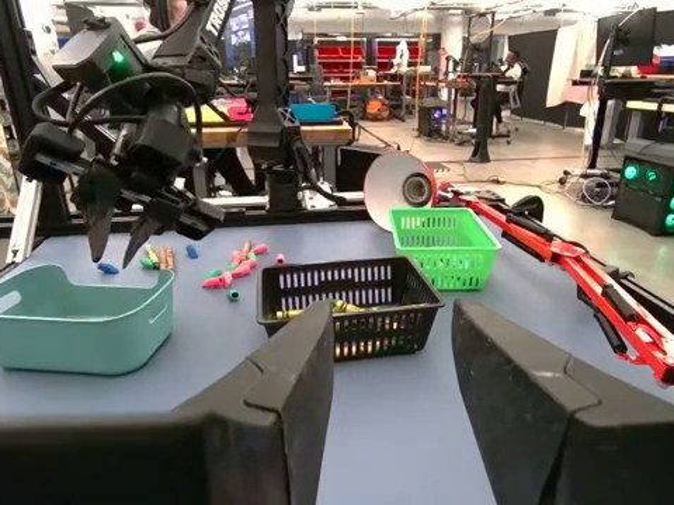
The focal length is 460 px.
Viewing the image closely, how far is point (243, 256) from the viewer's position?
0.624 meters

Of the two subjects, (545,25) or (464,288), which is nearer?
(464,288)

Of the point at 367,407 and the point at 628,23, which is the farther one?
the point at 628,23

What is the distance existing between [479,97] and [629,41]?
4.155ft

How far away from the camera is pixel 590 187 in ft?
11.619

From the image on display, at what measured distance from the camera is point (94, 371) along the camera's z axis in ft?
1.235

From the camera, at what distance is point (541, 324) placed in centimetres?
44.5

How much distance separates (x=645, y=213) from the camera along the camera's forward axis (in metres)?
3.146

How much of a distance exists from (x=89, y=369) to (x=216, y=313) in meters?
0.133

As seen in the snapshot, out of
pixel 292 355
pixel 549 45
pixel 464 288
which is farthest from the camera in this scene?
pixel 549 45

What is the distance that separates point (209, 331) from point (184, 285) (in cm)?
11.8

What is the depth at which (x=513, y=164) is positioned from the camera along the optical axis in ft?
13.827

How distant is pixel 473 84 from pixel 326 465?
4577 mm

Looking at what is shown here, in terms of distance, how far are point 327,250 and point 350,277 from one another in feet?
0.565

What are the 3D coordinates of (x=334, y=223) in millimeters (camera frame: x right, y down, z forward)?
(-3, -47, 756)

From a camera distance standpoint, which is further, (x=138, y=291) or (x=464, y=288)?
(x=464, y=288)

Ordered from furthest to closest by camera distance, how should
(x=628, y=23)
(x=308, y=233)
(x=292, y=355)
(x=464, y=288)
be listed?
(x=628, y=23) > (x=308, y=233) > (x=464, y=288) > (x=292, y=355)

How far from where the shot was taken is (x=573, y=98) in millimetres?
4052

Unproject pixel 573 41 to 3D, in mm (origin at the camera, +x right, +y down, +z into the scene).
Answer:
(2074, -1851, 3921)

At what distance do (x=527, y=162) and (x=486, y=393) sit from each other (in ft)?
15.311

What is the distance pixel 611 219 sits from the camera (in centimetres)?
339.9

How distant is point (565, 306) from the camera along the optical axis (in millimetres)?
477

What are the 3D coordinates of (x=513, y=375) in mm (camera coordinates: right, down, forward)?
(29, 20, 73)
